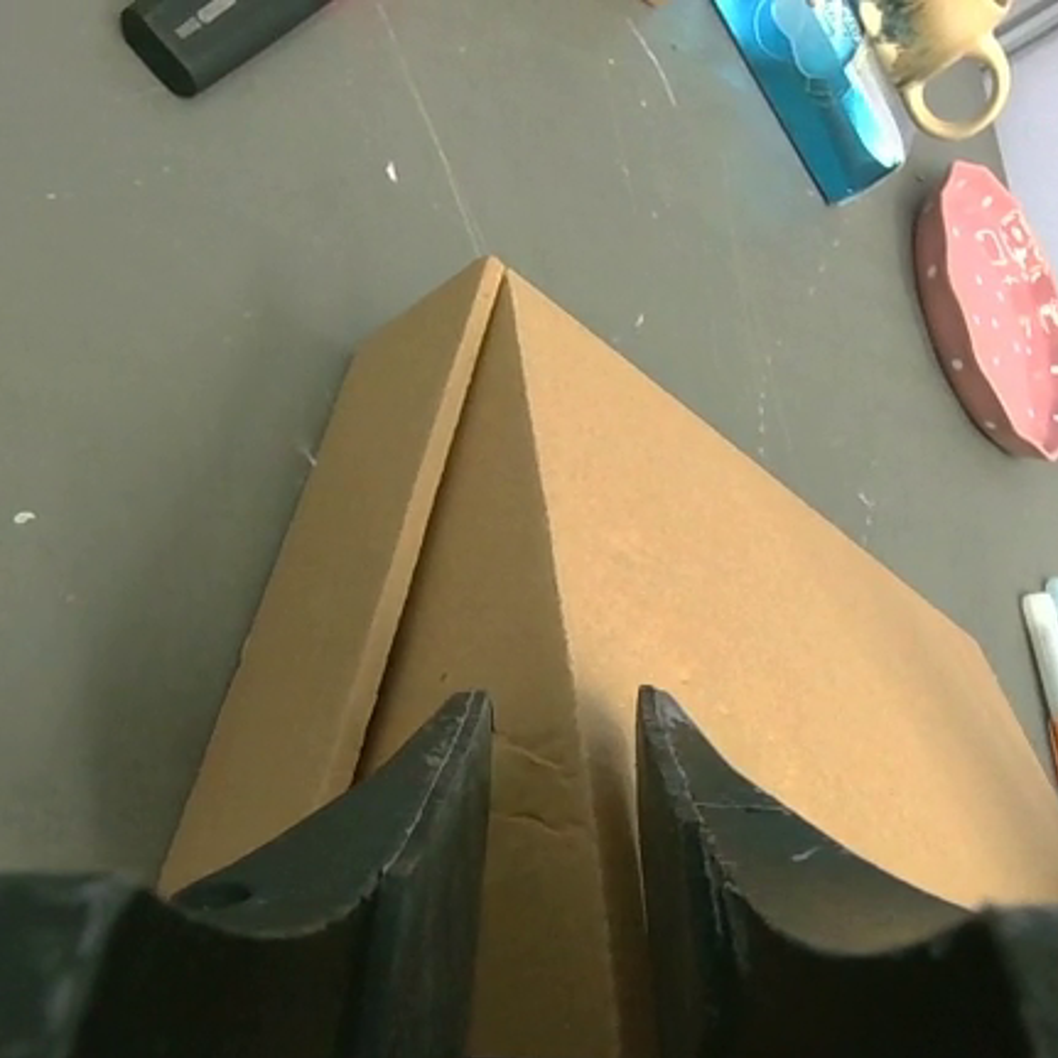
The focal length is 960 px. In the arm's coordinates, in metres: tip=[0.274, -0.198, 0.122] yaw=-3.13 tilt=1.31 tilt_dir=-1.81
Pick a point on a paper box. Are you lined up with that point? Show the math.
Paper box: pixel (740, 592)
Where the gripper would land if lowered straight down: (558, 714)
Offset right in the image ≈ 0.072 m
Offset up in the image ≈ 0.042 m
Image right, in the arm's axes = (cos(yaw), sin(yaw)) = (cos(-3.13), sin(-3.13)) = (-1.000, -0.012)
Image up, in the arm's axes = (-sin(yaw), cos(yaw)) = (0.012, -1.000)
Move = offset right × image right + offset up × image up = 0.072 × (-1.000, -0.012) + 0.042 × (0.012, -1.000) = (-0.071, -0.043) m
Target = tip + move = (0.274, -0.198) + (-0.071, -0.043) = (0.203, -0.241) m
Length of the move = √((-0.071)² + (-0.043)²) = 0.083 m
Lined up (within 0.02 m)? 0.083 ≥ 0.02, so no
